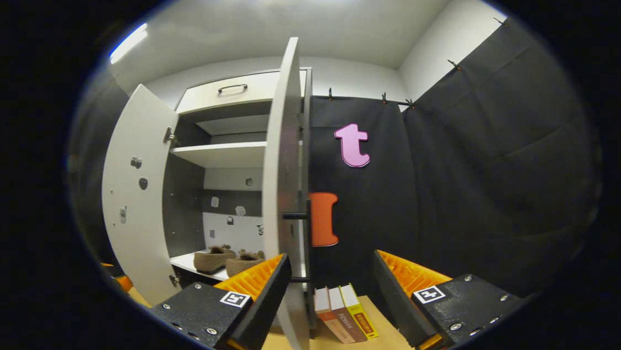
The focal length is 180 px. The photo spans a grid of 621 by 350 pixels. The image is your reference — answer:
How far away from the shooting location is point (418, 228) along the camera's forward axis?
2.556ft

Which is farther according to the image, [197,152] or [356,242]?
[356,242]

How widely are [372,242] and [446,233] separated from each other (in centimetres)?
38.6

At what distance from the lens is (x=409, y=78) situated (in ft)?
4.898

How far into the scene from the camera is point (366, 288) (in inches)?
28.98

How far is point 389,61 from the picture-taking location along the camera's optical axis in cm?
162.5

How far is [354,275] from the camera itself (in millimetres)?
771

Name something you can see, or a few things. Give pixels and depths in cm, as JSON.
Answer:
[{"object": "shoes", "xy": [214, 259], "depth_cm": 43.2}]

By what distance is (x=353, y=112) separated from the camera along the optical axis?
1021mm

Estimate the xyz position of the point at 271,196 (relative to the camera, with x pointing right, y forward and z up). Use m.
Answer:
(-0.042, 0.186, -0.026)

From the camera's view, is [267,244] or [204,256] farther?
[204,256]

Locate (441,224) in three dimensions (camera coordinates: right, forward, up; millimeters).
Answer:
(632, 655, -284)

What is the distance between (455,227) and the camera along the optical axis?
56.1 centimetres

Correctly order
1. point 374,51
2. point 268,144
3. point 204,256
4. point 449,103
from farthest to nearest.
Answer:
point 374,51 > point 449,103 > point 204,256 > point 268,144

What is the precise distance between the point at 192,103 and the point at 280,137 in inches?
23.27

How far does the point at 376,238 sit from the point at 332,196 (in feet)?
1.135

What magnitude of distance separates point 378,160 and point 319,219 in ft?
1.602

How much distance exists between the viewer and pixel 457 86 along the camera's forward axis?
0.542 meters
